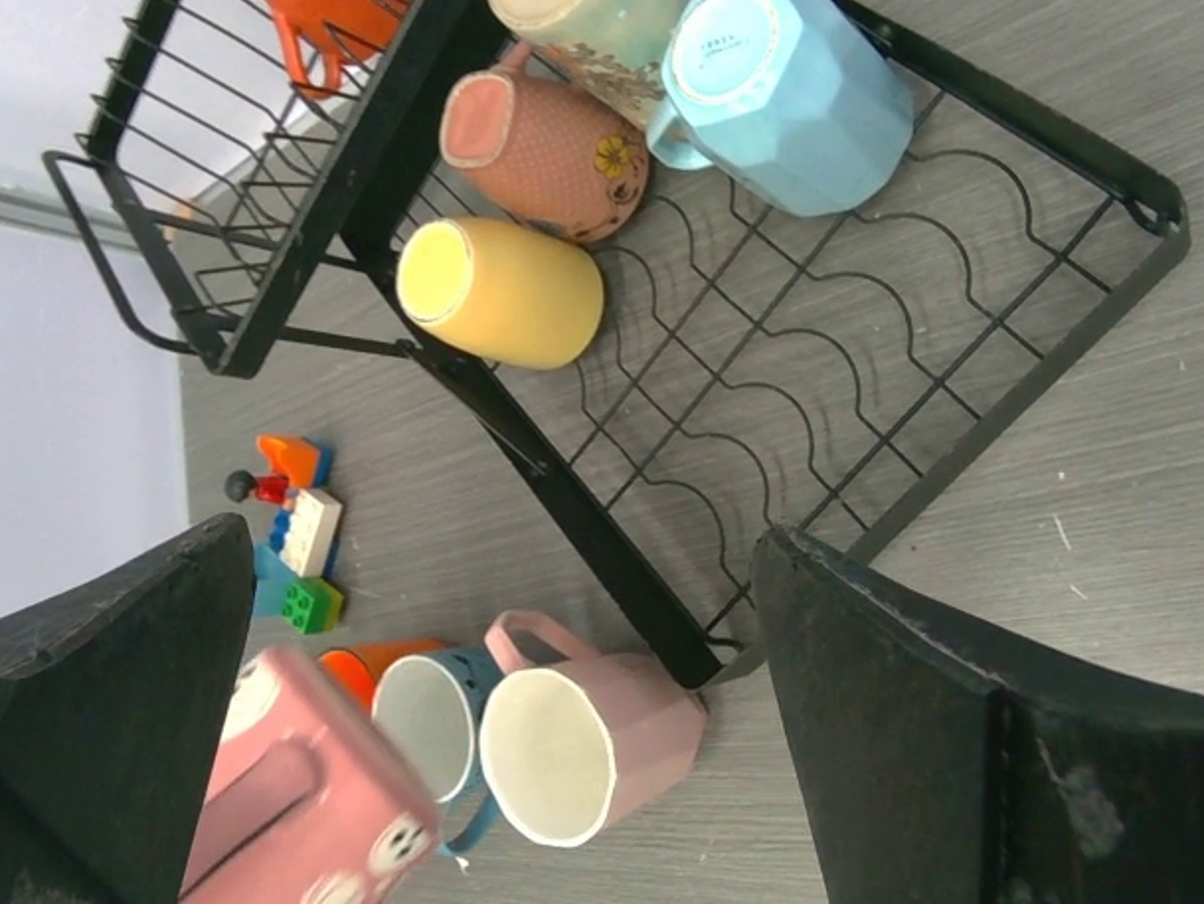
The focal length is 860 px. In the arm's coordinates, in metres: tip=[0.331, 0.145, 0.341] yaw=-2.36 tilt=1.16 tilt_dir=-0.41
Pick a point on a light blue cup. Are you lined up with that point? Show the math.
Light blue cup: pixel (787, 111)
Going straight down, the gripper lands at: (966, 551)
Error right in the picture ≈ -0.023 m
Error up in the picture ≈ 0.173 m
Picture right, in the arm's axes = (cos(yaw), sin(yaw)) = (cos(-2.36), sin(-2.36)) = (-0.710, -0.704)
Picture up, in the arm's axes = (-sin(yaw), cos(yaw)) = (0.704, -0.710)
Move = error right × picture right + error up × picture up = -0.023 × (-0.710, -0.704) + 0.173 × (0.704, -0.710) = (0.138, -0.107) m
Goal = tip + move = (0.331, 0.145) + (0.138, -0.107) = (0.469, 0.038) m
Length of the move = √(0.138² + (-0.107)²) = 0.175 m
Lined up (within 0.02 m)? 0.175 ≥ 0.02, so no
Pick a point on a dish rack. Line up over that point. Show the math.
Dish rack: pixel (821, 355)
Going straight down, the gripper lands at: (966, 551)
Error right in the picture ≈ -0.053 m
Error up in the picture ≈ 0.098 m
Picture right, in the arm's axes = (cos(yaw), sin(yaw)) = (cos(-2.36), sin(-2.36)) = (-0.710, -0.704)
Picture up, in the arm's axes = (-sin(yaw), cos(yaw)) = (0.704, -0.710)
Move = error right × picture right + error up × picture up = -0.053 × (-0.710, -0.704) + 0.098 × (0.704, -0.710) = (0.107, -0.032) m
Goal = tip + move = (0.331, 0.145) + (0.107, -0.032) = (0.438, 0.113) m
Length of the move = √(0.107² + (-0.032)²) = 0.112 m
Lined up before moving (within 0.02 m)? 0.112 ≥ 0.02, so no
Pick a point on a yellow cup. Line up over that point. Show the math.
Yellow cup: pixel (501, 285)
Going straight down, the gripper lands at: (966, 551)
Error right in the picture ≈ -0.187 m
Error up in the picture ≈ 0.140 m
Picture right, in the arm's axes = (cos(yaw), sin(yaw)) = (cos(-2.36), sin(-2.36)) = (-0.710, -0.704)
Picture up, in the arm's axes = (-sin(yaw), cos(yaw)) = (0.704, -0.710)
Move = error right × picture right + error up × picture up = -0.187 × (-0.710, -0.704) + 0.140 × (0.704, -0.710) = (0.231, 0.032) m
Goal = tip + move = (0.331, 0.145) + (0.231, 0.032) = (0.562, 0.177) m
Length of the move = √(0.231² + 0.032²) = 0.233 m
Lined up before moving (within 0.02 m)? 0.233 ≥ 0.02, so no
